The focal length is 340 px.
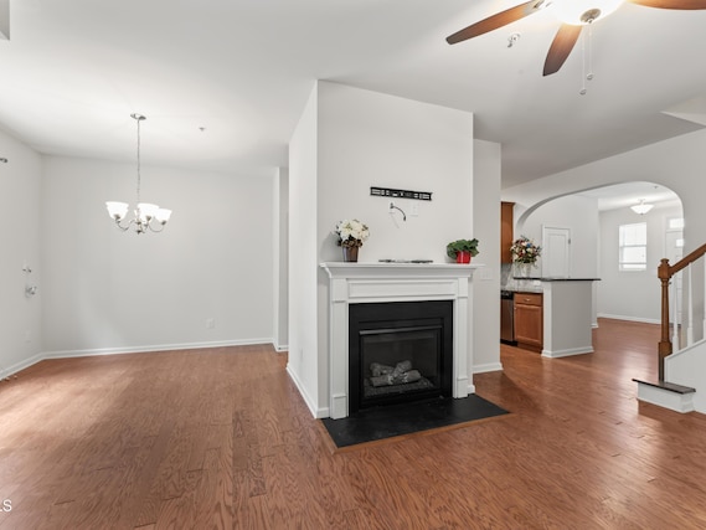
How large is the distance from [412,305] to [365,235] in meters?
0.81

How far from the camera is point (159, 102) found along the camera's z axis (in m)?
3.36

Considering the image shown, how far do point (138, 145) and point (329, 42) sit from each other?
131 inches

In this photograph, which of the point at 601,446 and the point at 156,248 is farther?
the point at 156,248

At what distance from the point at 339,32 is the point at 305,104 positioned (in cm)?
109

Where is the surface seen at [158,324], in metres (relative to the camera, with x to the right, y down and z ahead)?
(-2.94, 0.90, 5.37)

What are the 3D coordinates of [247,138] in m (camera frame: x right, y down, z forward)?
(-1.26, -1.53, 4.22)

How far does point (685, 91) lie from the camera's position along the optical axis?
118 inches

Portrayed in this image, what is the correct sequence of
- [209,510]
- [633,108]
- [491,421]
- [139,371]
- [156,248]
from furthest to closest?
[156,248] → [139,371] → [633,108] → [491,421] → [209,510]

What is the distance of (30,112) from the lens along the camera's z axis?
11.9 ft

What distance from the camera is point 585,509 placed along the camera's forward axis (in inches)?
68.5

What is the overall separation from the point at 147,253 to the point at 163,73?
321 centimetres

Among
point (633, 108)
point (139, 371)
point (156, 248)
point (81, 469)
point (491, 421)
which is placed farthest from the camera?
point (156, 248)

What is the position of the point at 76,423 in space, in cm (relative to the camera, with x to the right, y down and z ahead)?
(-224, 129, 290)

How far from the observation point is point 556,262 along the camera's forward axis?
289 inches

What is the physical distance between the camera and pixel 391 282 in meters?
3.01

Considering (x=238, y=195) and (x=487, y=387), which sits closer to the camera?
(x=487, y=387)

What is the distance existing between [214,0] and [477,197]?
3.28 metres

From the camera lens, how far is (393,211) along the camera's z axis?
3155mm

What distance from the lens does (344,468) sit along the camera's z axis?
7.14 feet

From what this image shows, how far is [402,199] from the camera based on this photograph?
3.18 meters

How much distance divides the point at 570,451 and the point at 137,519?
263 centimetres

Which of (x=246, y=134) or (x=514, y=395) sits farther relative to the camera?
(x=246, y=134)
